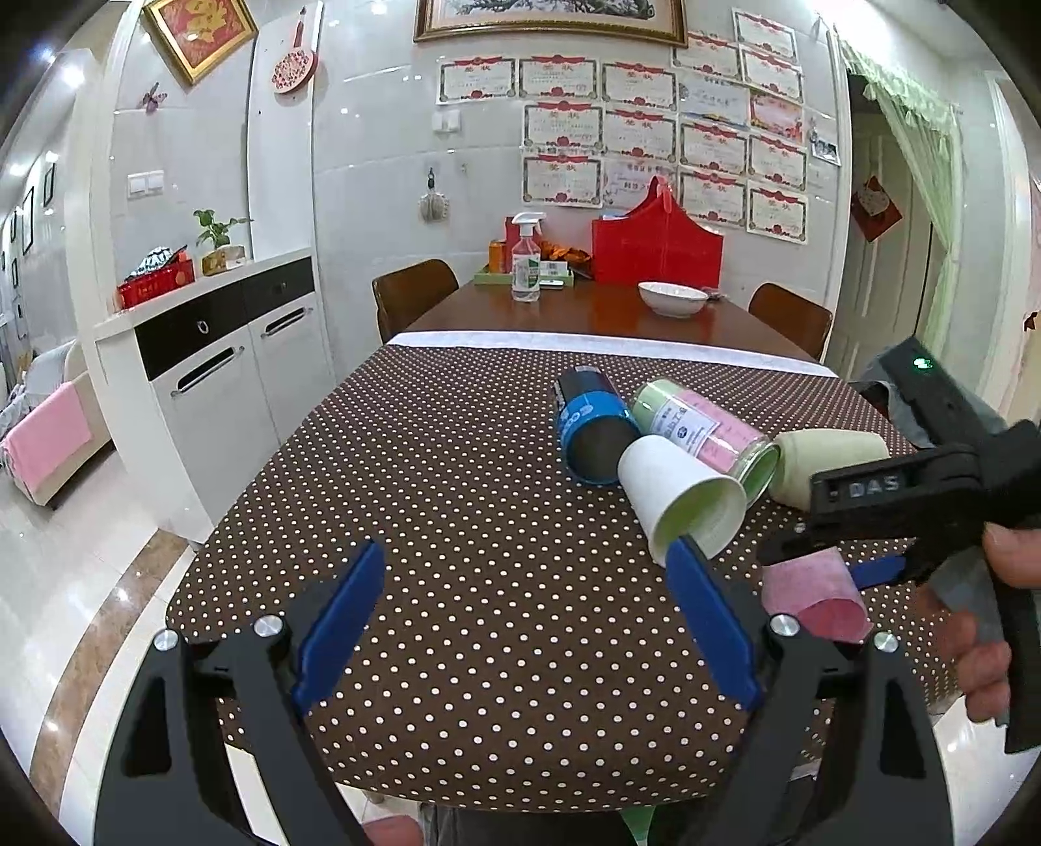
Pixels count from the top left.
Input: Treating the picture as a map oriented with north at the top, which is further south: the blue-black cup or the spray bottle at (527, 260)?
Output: The blue-black cup.
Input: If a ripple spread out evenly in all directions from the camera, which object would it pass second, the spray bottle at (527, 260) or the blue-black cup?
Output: The spray bottle.
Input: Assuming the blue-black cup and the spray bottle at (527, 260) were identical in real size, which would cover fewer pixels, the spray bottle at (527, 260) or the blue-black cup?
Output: The spray bottle.
